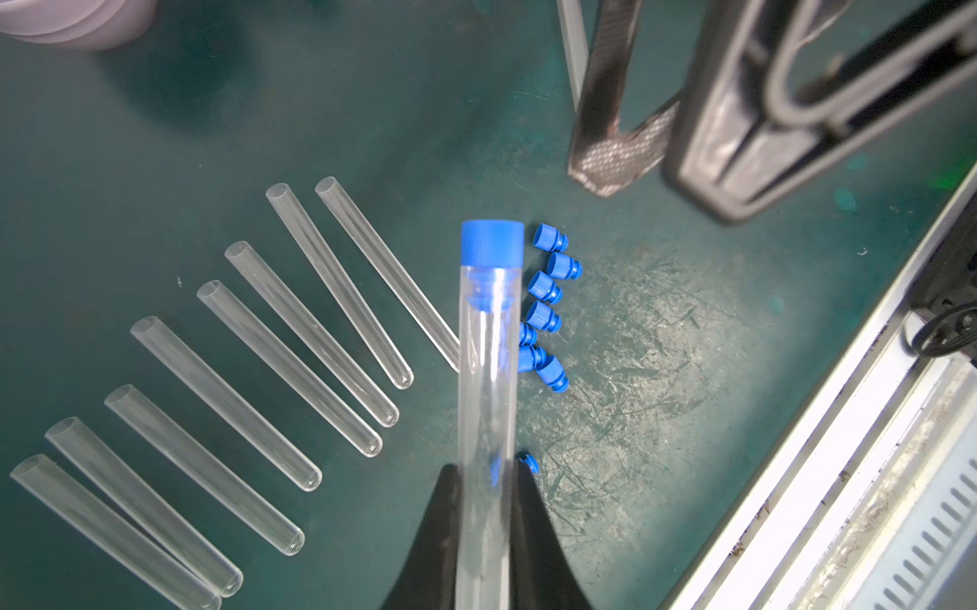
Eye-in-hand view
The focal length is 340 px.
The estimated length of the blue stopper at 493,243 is 1.5 cm.
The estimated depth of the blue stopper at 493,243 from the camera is 7.9 cm.
